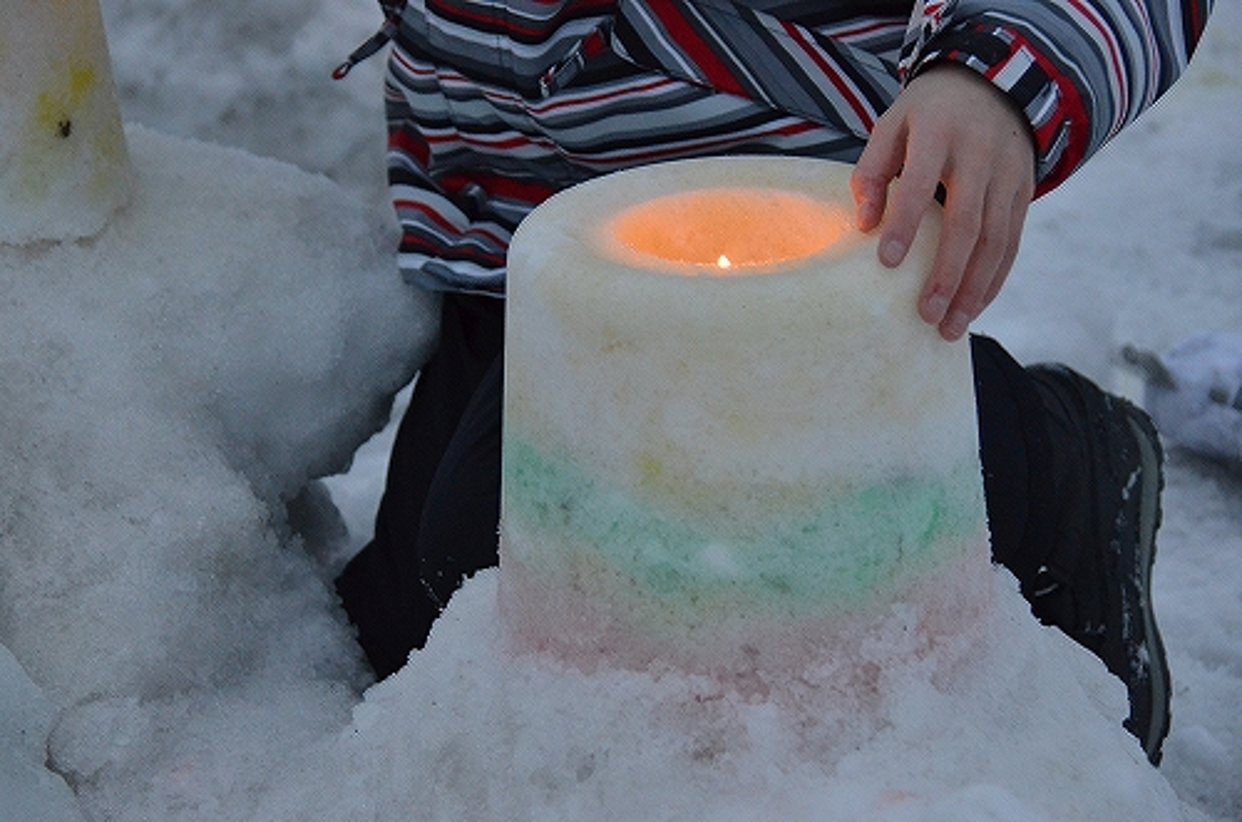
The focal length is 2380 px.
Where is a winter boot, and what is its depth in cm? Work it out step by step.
Pixel: (1104, 540)
Opposite edges: (1079, 376), (1153, 763)
Span in the image = sqrt((1153 - 1079)^2 + (763 - 376)^2) = 394 px
Real span ≈ 24.6 cm
Depth = focal length * real span / span in the image = 2380 * 24.6 / 394 = 148.6 cm
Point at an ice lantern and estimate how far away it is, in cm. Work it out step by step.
Pixel: (729, 425)
Opposite edges: (619, 177), (838, 654)
Span in the image = sqrt((838 - 619)^2 + (654 - 177)^2) = 525 px
Real span ≈ 24.1 cm
Depth = focal length * real span / span in the image = 2380 * 24.1 / 525 = 109.3 cm
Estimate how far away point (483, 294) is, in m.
1.554
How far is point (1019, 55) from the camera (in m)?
1.228
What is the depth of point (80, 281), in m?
1.364
